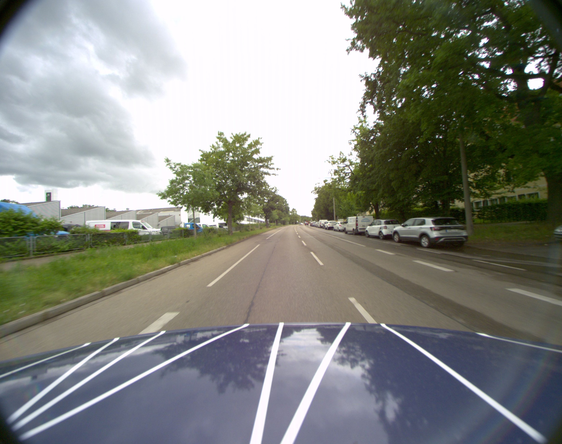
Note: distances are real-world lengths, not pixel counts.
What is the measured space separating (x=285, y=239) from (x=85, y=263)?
1472 cm

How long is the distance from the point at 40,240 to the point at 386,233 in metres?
20.1

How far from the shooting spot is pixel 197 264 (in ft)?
28.2

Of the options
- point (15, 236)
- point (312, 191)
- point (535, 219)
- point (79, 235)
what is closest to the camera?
point (15, 236)

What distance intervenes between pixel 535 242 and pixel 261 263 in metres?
12.6

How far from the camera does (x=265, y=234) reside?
91.9ft

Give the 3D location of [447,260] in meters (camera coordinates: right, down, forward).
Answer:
(6.57, 1.42, 7.86)

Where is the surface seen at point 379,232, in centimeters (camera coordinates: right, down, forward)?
(747, 66, 1522)

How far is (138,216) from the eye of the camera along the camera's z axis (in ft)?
211

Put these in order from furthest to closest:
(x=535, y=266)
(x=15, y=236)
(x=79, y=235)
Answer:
(x=79, y=235) > (x=15, y=236) > (x=535, y=266)

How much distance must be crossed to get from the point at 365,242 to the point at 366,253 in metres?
5.63

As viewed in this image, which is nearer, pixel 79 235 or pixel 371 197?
pixel 79 235

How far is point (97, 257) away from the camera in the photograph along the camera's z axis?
7861 millimetres

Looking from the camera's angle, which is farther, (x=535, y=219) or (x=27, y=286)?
(x=535, y=219)

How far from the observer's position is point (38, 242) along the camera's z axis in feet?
30.4

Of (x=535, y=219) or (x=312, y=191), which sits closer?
(x=535, y=219)

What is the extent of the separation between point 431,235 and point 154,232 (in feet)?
72.0

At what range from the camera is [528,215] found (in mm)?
16321

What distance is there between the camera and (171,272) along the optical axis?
6.91m

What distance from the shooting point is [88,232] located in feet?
37.4

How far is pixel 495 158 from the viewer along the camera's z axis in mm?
13000

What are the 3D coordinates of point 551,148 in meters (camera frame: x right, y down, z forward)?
(11.15, -3.11, 8.15)

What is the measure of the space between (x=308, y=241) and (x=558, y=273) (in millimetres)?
12629
